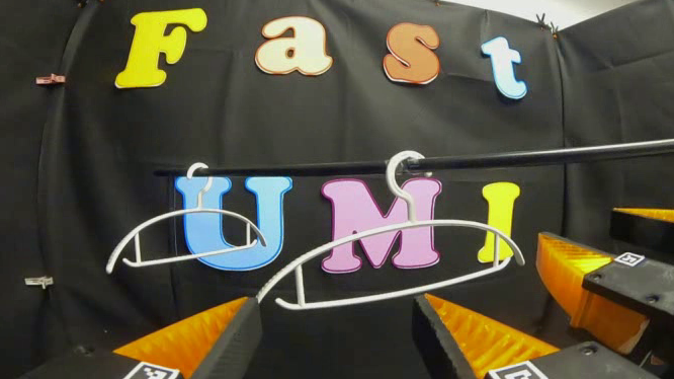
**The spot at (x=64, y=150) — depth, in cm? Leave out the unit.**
74.0

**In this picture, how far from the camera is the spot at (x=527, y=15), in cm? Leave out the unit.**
115.6

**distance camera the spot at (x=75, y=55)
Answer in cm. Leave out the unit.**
75.1

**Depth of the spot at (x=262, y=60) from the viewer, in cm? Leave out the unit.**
91.0

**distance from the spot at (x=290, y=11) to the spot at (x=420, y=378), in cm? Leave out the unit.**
151.2

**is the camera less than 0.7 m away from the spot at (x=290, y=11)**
No

